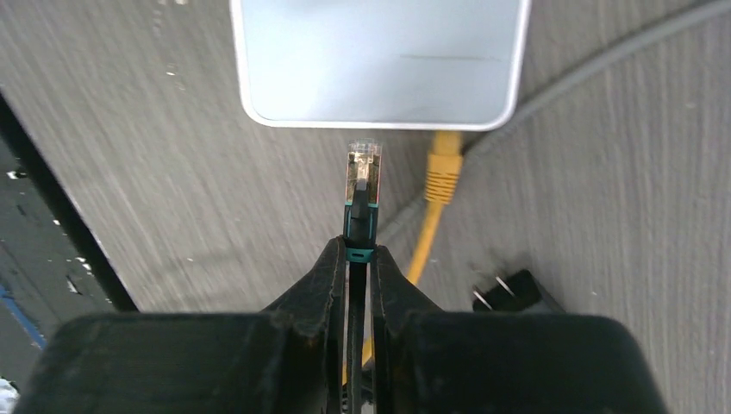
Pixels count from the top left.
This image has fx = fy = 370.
1. Of point <259, 260> and point <287, 141>, which one is farther from the camera?
Comparing point <287, 141> with point <259, 260>, the object at greater depth is point <259, 260>.
2. Of point <674, 347> and point <456, 346>, which one is farther from the camera?
Comparing point <456, 346> with point <674, 347>, the object at greater depth is point <674, 347>.
3. Of point <213, 351> and point <172, 153>, which one is farther from the camera?
Comparing point <172, 153> with point <213, 351>, the object at greater depth is point <172, 153>.
4. If you measured straight from point <287, 141> to point <674, 347> with a ruler, what would you get?
From point <287, 141> to point <674, 347> it is 234 millimetres.
5. How far apart, point to point, are point <627, 304> and point <259, 260>?
Point <259, 260> lies at a distance from point <627, 304> of about 196 millimetres.
